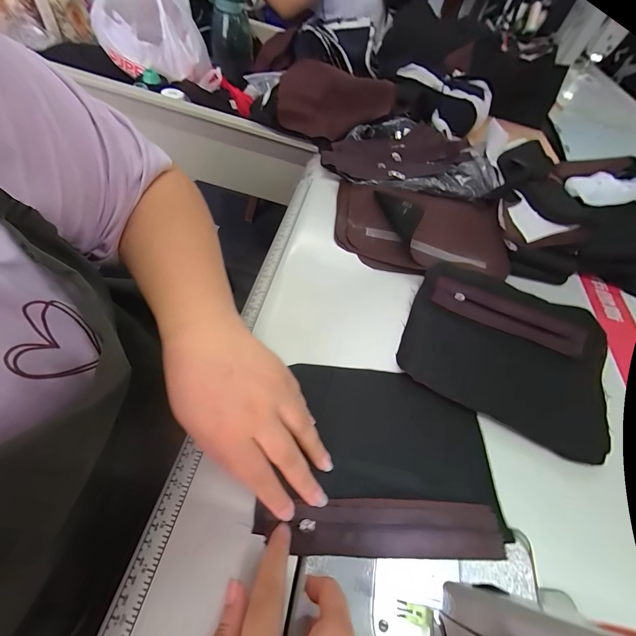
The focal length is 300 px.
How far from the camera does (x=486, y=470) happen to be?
0.897 ft

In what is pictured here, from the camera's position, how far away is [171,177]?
282mm

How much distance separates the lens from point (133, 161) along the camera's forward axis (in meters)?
0.249

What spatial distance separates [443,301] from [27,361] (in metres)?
0.374

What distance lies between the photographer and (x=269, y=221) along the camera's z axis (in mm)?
1410

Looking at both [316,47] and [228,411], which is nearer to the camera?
[228,411]

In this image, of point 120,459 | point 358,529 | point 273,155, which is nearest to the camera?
point 358,529

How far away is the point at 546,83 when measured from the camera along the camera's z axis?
0.710 m

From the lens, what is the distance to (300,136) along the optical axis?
1.679ft

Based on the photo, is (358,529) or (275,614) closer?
(275,614)

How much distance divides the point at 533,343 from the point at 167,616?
1.351 ft

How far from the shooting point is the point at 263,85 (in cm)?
58.2

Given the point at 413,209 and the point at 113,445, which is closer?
the point at 113,445

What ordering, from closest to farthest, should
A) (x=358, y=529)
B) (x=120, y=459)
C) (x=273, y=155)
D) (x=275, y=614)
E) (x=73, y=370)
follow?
(x=275, y=614), (x=73, y=370), (x=358, y=529), (x=120, y=459), (x=273, y=155)

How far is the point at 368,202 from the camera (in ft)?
1.471

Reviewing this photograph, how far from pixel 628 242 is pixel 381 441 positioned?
447mm

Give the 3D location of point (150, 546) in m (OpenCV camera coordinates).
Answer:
(-0.121, 0.164, 0.214)

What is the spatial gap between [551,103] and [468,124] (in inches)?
11.54

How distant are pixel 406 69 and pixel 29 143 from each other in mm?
637

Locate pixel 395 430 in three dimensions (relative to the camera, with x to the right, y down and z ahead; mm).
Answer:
(76, 110, 288)

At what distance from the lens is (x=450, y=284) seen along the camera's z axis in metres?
0.355

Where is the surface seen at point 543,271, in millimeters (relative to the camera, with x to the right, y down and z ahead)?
(315, -65, 415)
